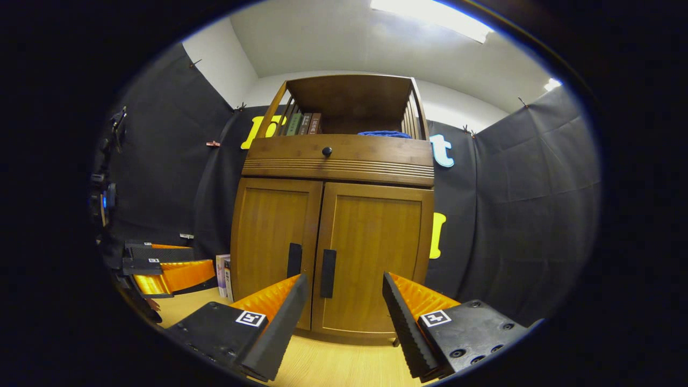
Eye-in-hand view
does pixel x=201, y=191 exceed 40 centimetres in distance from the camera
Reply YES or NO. YES
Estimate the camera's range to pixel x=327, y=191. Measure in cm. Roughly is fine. 43 centimetres.
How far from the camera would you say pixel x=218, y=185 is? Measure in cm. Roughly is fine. Roughly 93 centimetres.
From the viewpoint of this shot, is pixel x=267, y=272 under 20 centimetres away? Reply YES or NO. NO
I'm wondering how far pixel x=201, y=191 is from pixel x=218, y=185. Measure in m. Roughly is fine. 0.14 metres
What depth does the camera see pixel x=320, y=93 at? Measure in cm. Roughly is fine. Roughly 75 centimetres.
